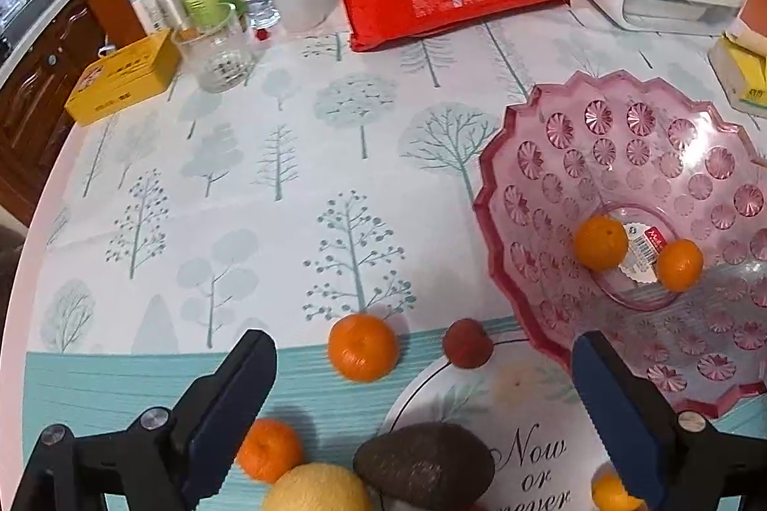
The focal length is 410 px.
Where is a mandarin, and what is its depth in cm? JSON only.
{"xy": [363, 347], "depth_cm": 23.9}
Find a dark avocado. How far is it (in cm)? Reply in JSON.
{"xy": [425, 465], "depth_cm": 19.0}
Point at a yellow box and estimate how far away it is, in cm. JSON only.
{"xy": [122, 80], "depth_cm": 41.1}
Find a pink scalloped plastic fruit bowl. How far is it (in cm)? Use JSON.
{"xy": [718, 148], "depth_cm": 28.2}
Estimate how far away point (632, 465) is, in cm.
6.8
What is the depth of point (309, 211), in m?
0.333
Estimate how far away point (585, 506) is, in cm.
20.5
